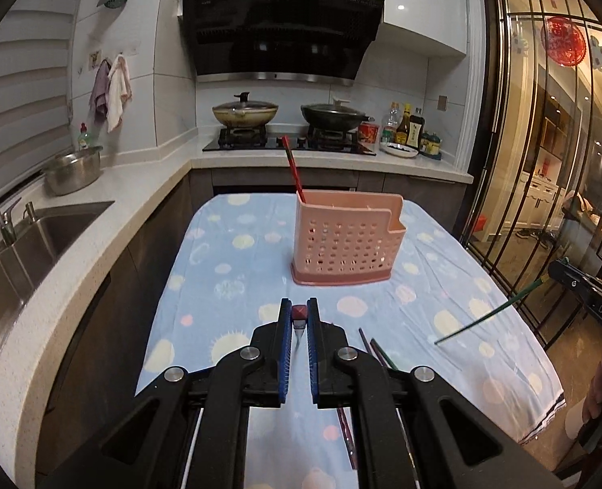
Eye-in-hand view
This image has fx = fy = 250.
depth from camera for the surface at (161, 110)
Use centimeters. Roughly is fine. I'd estimate 77 centimeters.
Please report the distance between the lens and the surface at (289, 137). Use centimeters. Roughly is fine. Roughly 113 centimeters from the viewpoint.
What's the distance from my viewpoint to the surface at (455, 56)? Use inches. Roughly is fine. Estimated at 35 inches.
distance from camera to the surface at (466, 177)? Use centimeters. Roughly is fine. 101 centimeters from the camera.
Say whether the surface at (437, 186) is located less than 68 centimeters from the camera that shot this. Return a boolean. false
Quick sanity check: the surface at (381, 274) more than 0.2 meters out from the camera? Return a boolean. true
